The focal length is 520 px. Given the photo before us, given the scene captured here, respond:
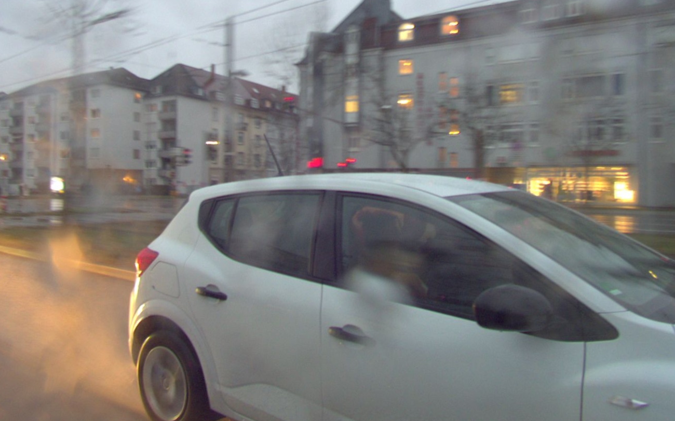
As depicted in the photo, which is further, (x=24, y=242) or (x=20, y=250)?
(x=24, y=242)

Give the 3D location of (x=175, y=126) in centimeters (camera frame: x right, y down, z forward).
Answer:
(-2322, -1168, 7172)

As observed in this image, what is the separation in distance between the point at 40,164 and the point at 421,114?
5752cm

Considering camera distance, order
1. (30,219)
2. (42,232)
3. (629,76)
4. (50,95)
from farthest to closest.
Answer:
(50,95) > (629,76) > (30,219) > (42,232)

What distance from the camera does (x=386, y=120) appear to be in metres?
42.8

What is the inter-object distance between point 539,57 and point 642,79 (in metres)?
7.14

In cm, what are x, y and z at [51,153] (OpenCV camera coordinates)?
(-4199, -804, 7217)

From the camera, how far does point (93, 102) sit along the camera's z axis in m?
67.7

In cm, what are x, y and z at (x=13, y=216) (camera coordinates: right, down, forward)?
(-1512, 33, 2293)

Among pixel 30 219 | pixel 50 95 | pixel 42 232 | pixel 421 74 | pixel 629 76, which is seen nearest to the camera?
pixel 42 232

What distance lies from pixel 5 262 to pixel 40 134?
74623 mm

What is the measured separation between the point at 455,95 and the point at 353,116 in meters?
9.16

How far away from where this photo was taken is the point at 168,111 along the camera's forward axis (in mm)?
72191

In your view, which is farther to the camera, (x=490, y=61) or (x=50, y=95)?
(x=50, y=95)

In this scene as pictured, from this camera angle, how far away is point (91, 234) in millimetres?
13845

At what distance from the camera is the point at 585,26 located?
16.1ft

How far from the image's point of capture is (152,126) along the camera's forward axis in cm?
7228

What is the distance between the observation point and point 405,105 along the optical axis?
1865 inches

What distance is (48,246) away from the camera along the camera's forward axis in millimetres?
10254

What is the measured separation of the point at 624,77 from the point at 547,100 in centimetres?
522

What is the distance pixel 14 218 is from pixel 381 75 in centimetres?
3434

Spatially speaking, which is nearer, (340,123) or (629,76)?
(629,76)

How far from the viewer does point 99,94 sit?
67.0m
